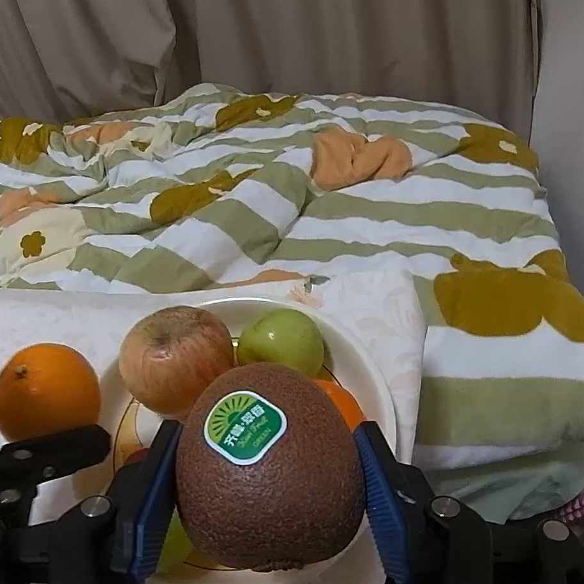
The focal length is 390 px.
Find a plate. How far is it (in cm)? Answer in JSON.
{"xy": [200, 581], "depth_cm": 17.6}
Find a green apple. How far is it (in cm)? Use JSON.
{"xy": [285, 336], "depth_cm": 22.9}
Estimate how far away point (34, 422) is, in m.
0.146
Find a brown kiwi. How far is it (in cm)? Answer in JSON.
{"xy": [289, 509], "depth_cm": 8.7}
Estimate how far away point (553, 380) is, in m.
0.325
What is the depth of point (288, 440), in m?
0.095
